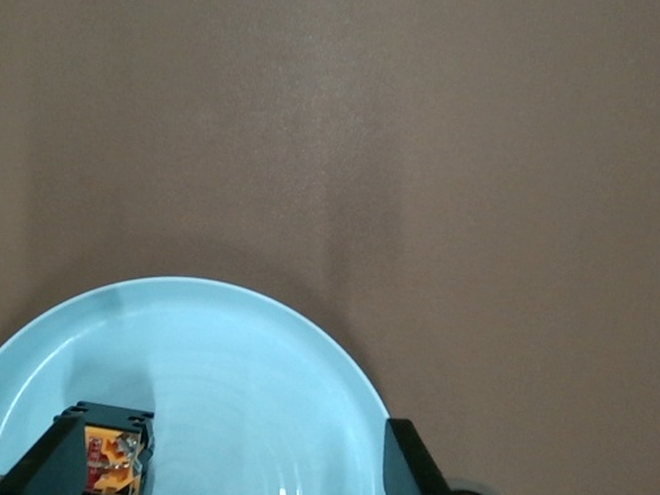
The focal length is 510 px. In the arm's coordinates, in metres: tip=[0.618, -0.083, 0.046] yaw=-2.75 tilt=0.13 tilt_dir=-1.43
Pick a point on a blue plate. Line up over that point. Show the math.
Blue plate: at (235, 380)
Spot straight below the gripper: (238, 410)
Error right in the picture ≈ -0.001 m
Error up in the picture ≈ 0.012 m
Picture right, in the arm's axes = (cos(yaw), sin(yaw)) = (cos(-2.75), sin(-2.75)) = (-0.924, -0.382)
Picture up, in the arm's axes = (-sin(yaw), cos(yaw)) = (0.382, -0.924)
Move = error right × picture right + error up × picture up = -0.001 × (-0.924, -0.382) + 0.012 × (0.382, -0.924) = (0.006, -0.011) m
Goal = tip + move = (0.618, -0.083) + (0.006, -0.011) = (0.624, -0.094) m
Distance to move = √(0.006² + (-0.011)²) = 0.013 m
Already lined up (within 0.02 m)? 0.013 < 0.02, so yes
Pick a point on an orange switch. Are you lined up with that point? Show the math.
Orange switch: at (113, 459)
Spot straight below the gripper: (238, 410)
Error right in the picture ≈ -0.045 m
Error up in the picture ≈ -0.010 m
Picture right, in the arm's axes = (cos(yaw), sin(yaw)) = (cos(-2.75), sin(-2.75)) = (-0.924, -0.382)
Picture up, in the arm's axes = (-sin(yaw), cos(yaw)) = (0.382, -0.924)
Move = error right × picture right + error up × picture up = -0.045 × (-0.924, -0.382) + (-0.010) × (0.382, -0.924) = (0.038, 0.026) m
Goal = tip + move = (0.618, -0.083) + (0.038, 0.026) = (0.656, -0.057) m
Distance to move = √(0.038² + 0.026²) = 0.046 m
Lined up (within 0.02 m)? 0.046 ≥ 0.02, so no
